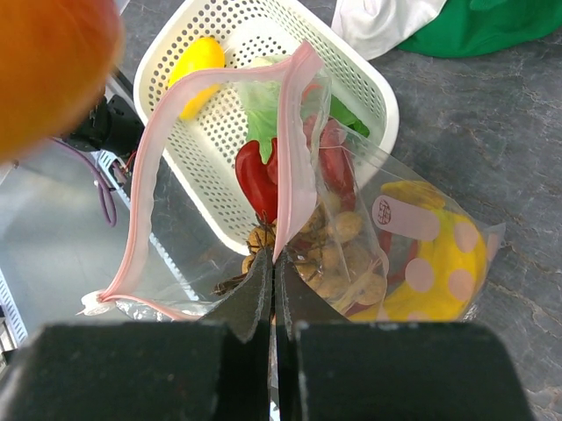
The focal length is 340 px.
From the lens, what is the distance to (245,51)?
509mm

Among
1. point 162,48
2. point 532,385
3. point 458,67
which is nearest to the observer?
point 532,385

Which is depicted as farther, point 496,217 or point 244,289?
point 496,217

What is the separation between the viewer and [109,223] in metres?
0.591

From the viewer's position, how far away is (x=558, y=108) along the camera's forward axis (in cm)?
33.8

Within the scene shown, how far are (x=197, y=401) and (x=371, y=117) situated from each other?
413mm

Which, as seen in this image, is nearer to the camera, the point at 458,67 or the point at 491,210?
the point at 491,210

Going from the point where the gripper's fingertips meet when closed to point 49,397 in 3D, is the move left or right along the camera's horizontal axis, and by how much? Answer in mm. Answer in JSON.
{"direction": "left", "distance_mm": 19}

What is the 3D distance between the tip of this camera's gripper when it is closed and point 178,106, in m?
0.137

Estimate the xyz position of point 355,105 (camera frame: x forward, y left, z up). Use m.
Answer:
(0.420, -0.093, 0.130)

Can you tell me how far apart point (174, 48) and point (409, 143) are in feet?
1.153

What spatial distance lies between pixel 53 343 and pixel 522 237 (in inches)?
15.84

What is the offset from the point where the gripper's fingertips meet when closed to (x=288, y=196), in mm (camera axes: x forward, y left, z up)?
(0, -6, 27)

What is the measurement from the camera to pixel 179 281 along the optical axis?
51.1 centimetres

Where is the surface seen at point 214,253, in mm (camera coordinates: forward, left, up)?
(489, 92, -60)

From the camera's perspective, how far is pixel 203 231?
0.502m

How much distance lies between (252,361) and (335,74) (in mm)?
425

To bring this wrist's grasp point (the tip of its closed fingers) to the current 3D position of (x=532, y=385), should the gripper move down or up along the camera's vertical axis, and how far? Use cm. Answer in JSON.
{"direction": "down", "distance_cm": 14.3}

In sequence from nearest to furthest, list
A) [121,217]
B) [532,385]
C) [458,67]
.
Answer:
1. [532,385]
2. [458,67]
3. [121,217]

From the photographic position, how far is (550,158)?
336 millimetres

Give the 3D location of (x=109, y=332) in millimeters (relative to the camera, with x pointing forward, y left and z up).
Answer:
(34, 17, -12)

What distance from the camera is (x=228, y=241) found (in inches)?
14.84

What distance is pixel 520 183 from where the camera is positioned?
1.129ft

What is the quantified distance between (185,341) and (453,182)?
0.393m

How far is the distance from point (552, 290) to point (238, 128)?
41.1 cm

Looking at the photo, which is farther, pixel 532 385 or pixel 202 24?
pixel 202 24

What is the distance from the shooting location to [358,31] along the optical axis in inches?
15.37
